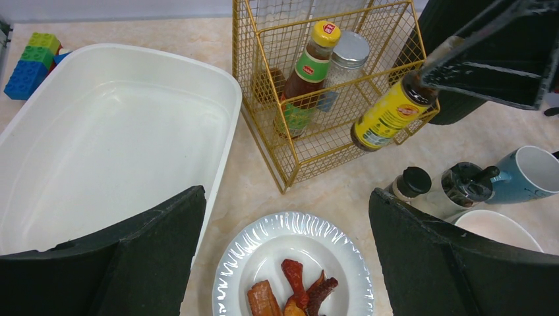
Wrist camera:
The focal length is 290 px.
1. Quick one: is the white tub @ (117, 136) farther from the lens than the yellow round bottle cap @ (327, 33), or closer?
farther
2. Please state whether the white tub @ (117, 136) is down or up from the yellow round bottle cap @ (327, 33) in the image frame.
down
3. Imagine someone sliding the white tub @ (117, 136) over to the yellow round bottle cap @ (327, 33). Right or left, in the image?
right
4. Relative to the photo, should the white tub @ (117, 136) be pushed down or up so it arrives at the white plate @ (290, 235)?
down
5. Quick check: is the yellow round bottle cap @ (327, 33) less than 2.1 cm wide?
No
